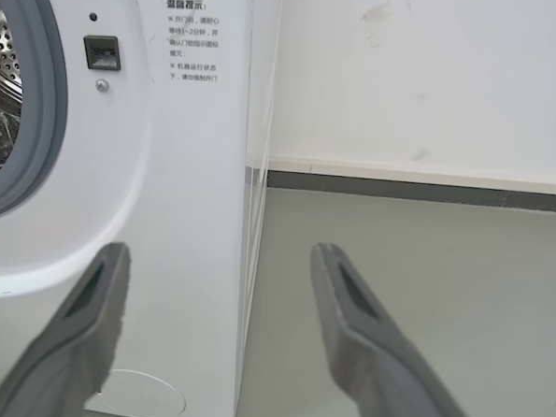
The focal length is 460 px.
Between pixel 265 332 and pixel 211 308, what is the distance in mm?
327

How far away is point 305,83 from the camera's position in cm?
90.5

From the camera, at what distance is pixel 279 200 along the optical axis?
1.002m

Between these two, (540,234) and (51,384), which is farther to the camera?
(540,234)

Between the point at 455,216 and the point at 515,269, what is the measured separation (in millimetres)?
164

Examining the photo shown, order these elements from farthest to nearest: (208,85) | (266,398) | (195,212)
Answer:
(266,398)
(195,212)
(208,85)

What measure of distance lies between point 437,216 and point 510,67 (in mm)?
302

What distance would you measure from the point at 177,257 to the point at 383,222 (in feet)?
2.169

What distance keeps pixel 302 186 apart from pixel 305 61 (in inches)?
10.83

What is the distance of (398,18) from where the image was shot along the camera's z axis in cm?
82.4

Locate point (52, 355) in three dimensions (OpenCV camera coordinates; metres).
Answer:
(-0.038, 0.025, 0.072)

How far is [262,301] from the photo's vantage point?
761mm

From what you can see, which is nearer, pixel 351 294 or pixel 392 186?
pixel 351 294

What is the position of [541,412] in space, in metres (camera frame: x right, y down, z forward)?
(0.353, 0.276, 0.645)

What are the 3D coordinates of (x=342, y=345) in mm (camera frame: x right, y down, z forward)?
(12, 26, 89)

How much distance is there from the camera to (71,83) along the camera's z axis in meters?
0.310

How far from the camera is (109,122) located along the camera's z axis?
12.69 inches

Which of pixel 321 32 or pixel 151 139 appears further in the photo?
pixel 321 32

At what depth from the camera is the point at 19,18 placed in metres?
0.278

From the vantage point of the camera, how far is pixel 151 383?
0.492 metres

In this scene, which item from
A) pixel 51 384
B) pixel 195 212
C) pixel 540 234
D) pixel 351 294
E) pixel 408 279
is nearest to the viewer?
pixel 51 384

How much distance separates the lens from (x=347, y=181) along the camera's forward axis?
1016 millimetres

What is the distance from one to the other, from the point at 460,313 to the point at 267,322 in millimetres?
315
